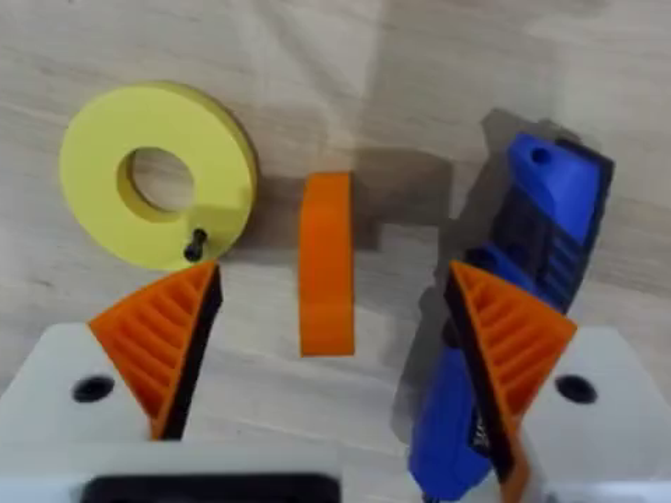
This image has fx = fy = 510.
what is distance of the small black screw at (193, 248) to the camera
23.4 centimetres

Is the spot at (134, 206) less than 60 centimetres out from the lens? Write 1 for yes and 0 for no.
1

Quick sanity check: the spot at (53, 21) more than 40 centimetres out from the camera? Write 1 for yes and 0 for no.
0

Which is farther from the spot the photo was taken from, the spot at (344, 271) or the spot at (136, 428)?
the spot at (344, 271)

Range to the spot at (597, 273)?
26.7 centimetres

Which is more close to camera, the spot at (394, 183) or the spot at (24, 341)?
the spot at (394, 183)

